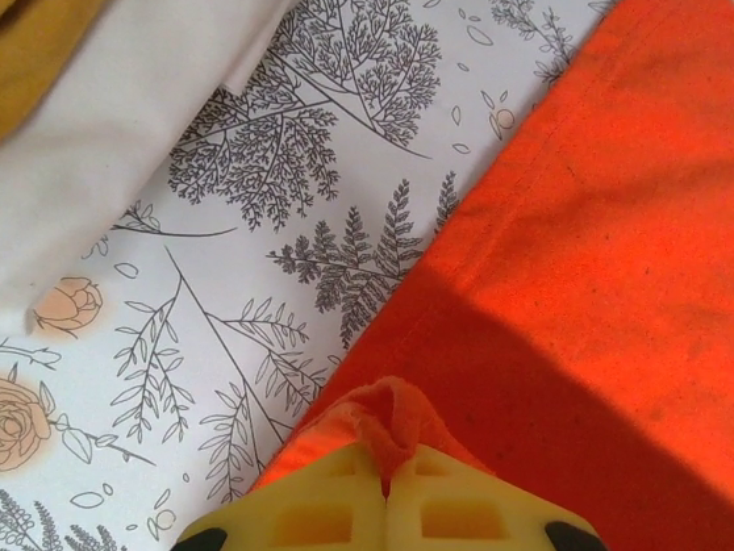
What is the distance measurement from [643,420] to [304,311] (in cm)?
14.0

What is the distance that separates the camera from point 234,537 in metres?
0.062

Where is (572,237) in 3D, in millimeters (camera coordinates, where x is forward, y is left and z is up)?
(193, -78, 14)

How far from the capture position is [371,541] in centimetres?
6.1

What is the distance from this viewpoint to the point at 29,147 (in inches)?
5.06

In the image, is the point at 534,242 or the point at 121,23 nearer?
the point at 121,23

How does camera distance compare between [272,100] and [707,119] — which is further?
[707,119]

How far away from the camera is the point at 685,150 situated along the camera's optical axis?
0.205 m

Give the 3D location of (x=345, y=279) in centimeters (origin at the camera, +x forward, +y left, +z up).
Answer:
(17.5, 0.7, -0.1)

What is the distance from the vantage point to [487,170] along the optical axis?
0.618 feet

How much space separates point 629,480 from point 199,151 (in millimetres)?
199

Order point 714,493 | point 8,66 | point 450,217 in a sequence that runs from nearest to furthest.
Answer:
point 8,66 < point 450,217 < point 714,493

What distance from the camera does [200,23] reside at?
136mm

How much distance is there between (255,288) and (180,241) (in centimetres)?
2.8

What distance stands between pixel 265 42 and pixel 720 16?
0.191 metres

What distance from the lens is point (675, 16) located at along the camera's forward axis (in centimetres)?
20.5

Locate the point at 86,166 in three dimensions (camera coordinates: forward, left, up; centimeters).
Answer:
(13.3, 7.3, 2.8)

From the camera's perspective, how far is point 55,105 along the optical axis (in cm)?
13.0

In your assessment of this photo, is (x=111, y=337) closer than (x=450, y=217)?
Yes

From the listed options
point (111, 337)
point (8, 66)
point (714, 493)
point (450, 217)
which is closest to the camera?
point (8, 66)

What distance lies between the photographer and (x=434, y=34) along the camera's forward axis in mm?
186

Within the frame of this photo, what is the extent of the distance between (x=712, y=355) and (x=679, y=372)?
0.69 inches

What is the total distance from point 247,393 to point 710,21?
23.5 centimetres
